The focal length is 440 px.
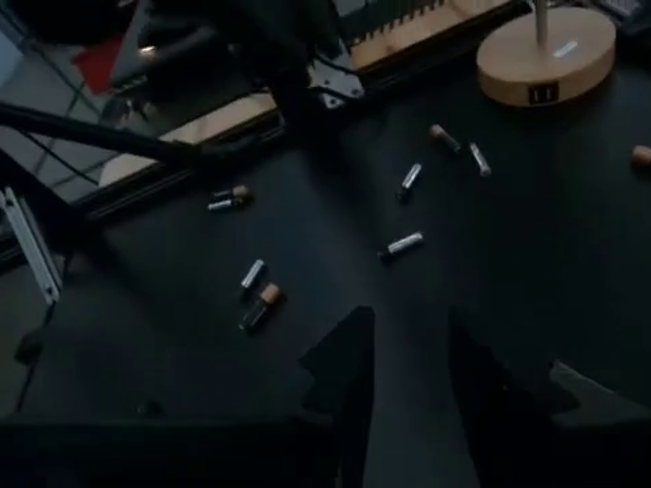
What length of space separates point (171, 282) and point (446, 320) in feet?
1.027

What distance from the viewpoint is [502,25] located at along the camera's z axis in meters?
0.550

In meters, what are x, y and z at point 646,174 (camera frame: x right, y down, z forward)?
(0.268, -0.058, 0.343)

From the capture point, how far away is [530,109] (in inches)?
17.57

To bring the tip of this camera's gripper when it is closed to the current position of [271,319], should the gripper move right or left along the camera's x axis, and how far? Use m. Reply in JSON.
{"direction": "left", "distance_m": 0.069}

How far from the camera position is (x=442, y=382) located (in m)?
0.310

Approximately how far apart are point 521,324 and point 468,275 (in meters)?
0.060

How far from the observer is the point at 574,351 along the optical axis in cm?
28.4

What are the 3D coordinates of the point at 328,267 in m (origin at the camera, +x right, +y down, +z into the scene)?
(0.004, 0.023, 0.422)

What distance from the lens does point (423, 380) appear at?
31.7cm

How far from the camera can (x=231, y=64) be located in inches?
32.73

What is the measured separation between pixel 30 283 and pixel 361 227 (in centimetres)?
47.9

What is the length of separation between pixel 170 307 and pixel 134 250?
0.446 ft

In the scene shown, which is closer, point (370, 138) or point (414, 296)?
point (414, 296)

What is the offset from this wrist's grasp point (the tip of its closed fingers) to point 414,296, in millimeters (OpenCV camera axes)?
(54, 25, 256)

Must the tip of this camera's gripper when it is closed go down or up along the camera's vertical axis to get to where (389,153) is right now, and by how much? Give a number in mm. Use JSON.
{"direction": "up", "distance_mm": 120}

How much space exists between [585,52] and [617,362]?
0.318 metres

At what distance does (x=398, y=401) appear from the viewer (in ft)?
1.033

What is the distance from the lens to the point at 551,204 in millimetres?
364

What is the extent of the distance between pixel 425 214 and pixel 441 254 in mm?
51

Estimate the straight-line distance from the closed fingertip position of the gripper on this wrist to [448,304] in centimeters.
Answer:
25.3

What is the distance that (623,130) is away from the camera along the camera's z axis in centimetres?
38.0

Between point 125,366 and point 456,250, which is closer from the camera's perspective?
point 456,250

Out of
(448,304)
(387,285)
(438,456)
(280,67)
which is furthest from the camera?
(280,67)

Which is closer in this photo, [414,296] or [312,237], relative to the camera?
[414,296]

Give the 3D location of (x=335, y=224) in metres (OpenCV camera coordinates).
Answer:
(0.011, -0.020, 0.456)

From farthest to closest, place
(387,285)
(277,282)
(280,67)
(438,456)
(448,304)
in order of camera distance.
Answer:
(280,67) > (277,282) > (387,285) > (448,304) > (438,456)
